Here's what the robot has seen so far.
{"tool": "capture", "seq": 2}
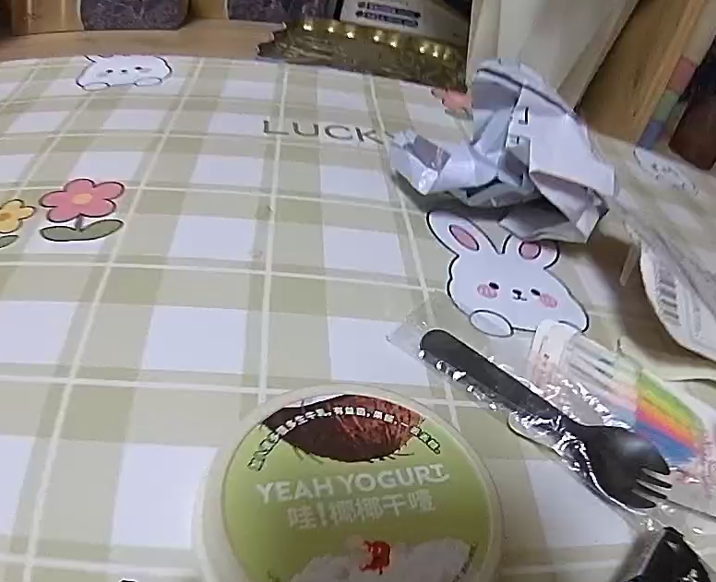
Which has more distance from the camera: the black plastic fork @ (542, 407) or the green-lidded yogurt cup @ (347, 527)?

It would be the black plastic fork.

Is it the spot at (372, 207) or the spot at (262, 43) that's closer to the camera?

The spot at (372, 207) is the nearer one.

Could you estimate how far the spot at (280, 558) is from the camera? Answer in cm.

Maybe 12.2 centimeters.

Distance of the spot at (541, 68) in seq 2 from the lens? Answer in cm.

Roughly 51.5 centimeters from the viewpoint.

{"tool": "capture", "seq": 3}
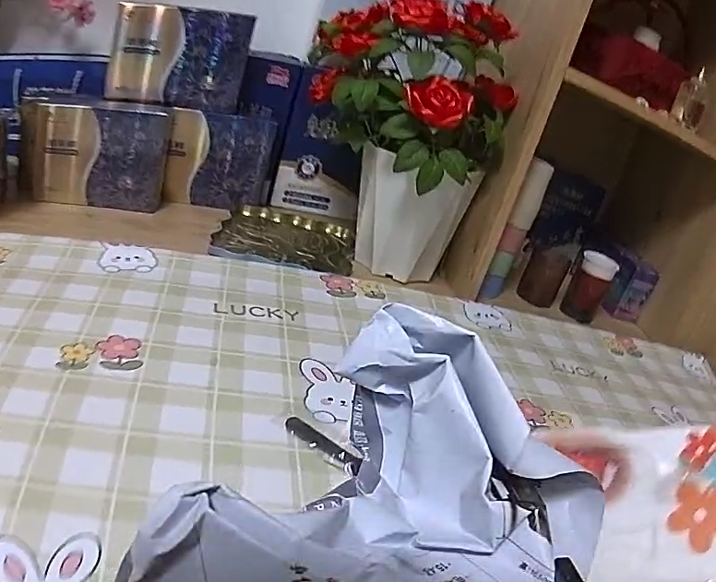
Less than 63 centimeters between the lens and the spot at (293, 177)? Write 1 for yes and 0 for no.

0

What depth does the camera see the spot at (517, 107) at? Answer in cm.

Approximately 75.7 centimeters.

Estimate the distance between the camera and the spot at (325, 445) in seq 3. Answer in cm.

Depth: 42.7 centimeters.

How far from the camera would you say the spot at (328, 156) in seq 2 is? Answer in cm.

The camera is 31.9 centimeters from the spot at (328, 156) in seq 2.

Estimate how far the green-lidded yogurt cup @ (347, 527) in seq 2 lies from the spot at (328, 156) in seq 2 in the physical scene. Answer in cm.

Close to 23.2 centimeters.

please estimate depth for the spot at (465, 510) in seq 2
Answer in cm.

I'd say 14.2 centimeters.

